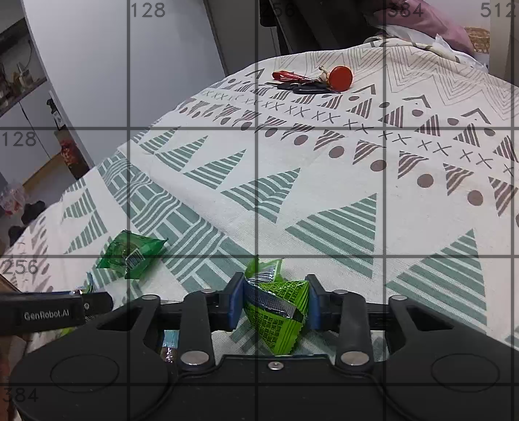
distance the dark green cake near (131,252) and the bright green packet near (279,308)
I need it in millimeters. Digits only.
147
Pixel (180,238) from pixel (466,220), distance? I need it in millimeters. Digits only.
236
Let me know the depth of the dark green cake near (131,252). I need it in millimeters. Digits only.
208
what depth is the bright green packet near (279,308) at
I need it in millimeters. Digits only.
117
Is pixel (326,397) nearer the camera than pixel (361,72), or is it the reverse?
pixel (326,397)
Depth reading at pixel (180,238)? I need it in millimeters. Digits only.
238
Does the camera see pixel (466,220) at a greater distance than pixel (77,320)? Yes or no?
Yes
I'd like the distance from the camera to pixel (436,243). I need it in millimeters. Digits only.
154
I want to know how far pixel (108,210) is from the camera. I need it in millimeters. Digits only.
312
